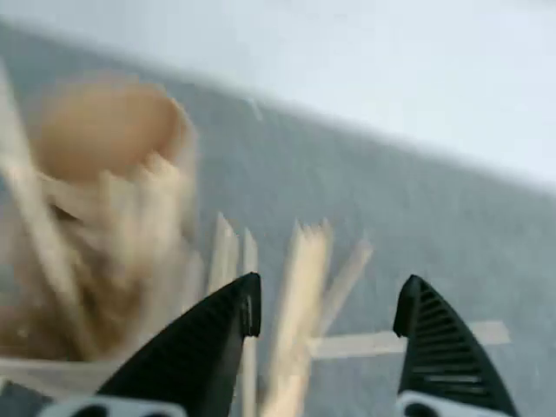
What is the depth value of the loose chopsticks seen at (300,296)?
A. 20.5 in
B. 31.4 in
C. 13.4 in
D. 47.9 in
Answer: C
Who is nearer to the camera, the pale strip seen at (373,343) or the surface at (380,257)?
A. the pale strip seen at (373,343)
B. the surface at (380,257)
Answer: A
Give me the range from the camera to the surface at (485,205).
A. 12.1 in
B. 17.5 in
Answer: B
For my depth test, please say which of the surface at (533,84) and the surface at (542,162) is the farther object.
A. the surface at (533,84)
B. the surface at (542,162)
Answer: B
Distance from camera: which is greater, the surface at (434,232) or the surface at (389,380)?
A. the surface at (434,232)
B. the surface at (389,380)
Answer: A
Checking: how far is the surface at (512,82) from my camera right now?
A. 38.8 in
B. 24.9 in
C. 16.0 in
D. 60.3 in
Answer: C
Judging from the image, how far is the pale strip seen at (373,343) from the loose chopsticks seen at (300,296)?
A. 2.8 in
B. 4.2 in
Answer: A
